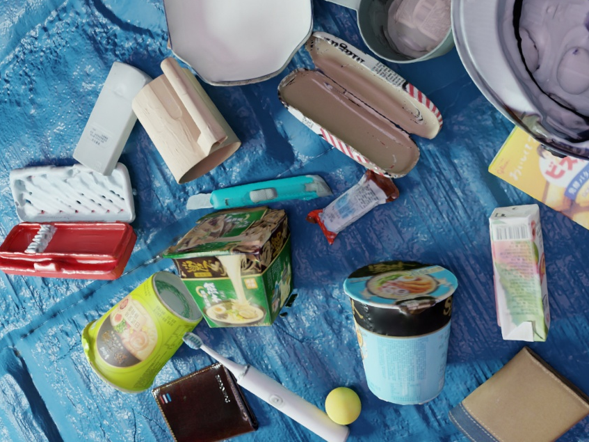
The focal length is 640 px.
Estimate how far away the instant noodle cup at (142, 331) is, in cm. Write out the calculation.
Opposite edges: (95, 372), (193, 297)
True size: about 15.1 cm
Size in pixels = sqrt((193 - 95)^2 + (372 - 297)^2) = 123 px
Depth = focal length * true size / size in pixels = 640 * 15.1 / 123 = 78.6 cm
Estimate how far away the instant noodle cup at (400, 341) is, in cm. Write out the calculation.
Opposite edges: (401, 260), (401, 405)
True size: about 14.7 cm
Size in pixels = 405 - 260 = 145 px
Depth = focal length * true size / size in pixels = 640 * 14.7 / 145 = 64.9 cm
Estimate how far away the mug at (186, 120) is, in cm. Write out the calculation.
Opposite edges: (161, 61), (226, 159)
True size: about 12.8 cm
Size in pixels = sqrt((226 - 161)^2 + (159 - 61)^2) = 118 px
Depth = focal length * true size / size in pixels = 640 * 12.8 / 118 = 69.4 cm
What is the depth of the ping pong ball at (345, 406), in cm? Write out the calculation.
Opposite edges: (343, 386), (343, 425)
True size: about 4.4 cm
Size in pixels = 425 - 386 = 39 px
Depth = focal length * true size / size in pixels = 640 * 4.4 / 39 = 72.2 cm
